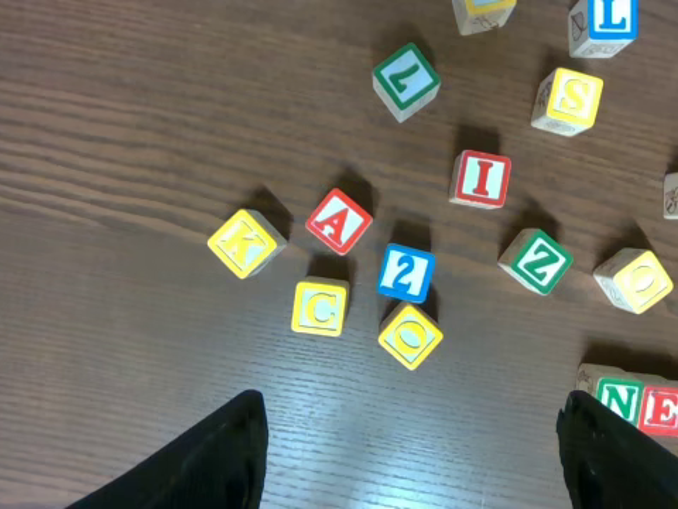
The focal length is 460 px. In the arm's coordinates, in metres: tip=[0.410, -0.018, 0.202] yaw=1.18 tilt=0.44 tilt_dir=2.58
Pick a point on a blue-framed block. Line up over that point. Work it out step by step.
Blue-framed block: at (399, 291)
Where the gripper would land: (384, 297)
Gap right in the picture ≈ 0.008 m
Gap up in the picture ≈ 0.008 m
Picture right, in the arm's axes = (cos(yaw), sin(yaw)) = (cos(1.18), sin(1.18)) = (0.381, 0.925)
Picture up, in the arm's axes = (-sin(yaw), cos(yaw)) = (-0.925, 0.381)
Move = gap right · picture right + gap up · picture up = 0.008 · (0.381, 0.925) + 0.008 · (-0.925, 0.381) = (-0.004, 0.010) m
New position = tip + move = (0.410, -0.018) + (-0.004, 0.010) = (0.406, -0.008) m
Distance to move = √((-0.004)² + 0.010²) = 0.011 m
Lined up before moving (within 0.02 m)? 0.011 < 0.02, so yes
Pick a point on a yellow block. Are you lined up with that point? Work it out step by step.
Yellow block: at (411, 337)
Where the gripper would land: (384, 297)
Gap right in the picture ≈ 0.016 m
Gap up in the picture ≈ -0.020 m
Picture right, in the arm's axes = (cos(yaw), sin(yaw)) = (cos(1.18), sin(1.18)) = (0.381, 0.925)
Picture up, in the arm's axes = (-sin(yaw), cos(yaw)) = (-0.925, 0.381)
Move = gap right · picture right + gap up · picture up = 0.016 · (0.381, 0.925) + (-0.020) · (-0.925, 0.381) = (0.025, 0.007) m
New position = tip + move = (0.410, -0.018) + (0.025, 0.007) = (0.435, -0.011) m
Distance to move = √(0.025² + 0.007²) = 0.026 m
Lined up (within 0.02 m)? 0.026 ≥ 0.02, so no
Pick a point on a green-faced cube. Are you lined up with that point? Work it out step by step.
Green-faced cube: at (537, 260)
Where the gripper would land: (384, 297)
Gap right in the picture ≈ 0.091 m
Gap up in the picture ≈ 0.027 m
Picture right, in the arm's axes = (cos(yaw), sin(yaw)) = (cos(1.18), sin(1.18)) = (0.381, 0.925)
Picture up, in the arm's axes = (-sin(yaw), cos(yaw)) = (-0.925, 0.381)
Move = gap right · picture right + gap up · picture up = 0.091 · (0.381, 0.925) + 0.027 · (-0.925, 0.381) = (0.010, 0.094) m
New position = tip + move = (0.410, -0.018) + (0.010, 0.094) = (0.420, 0.076) m
Distance to move = √(0.010² + 0.094²) = 0.095 m
Lined up (within 0.02 m)? 0.095 ≥ 0.02, so no
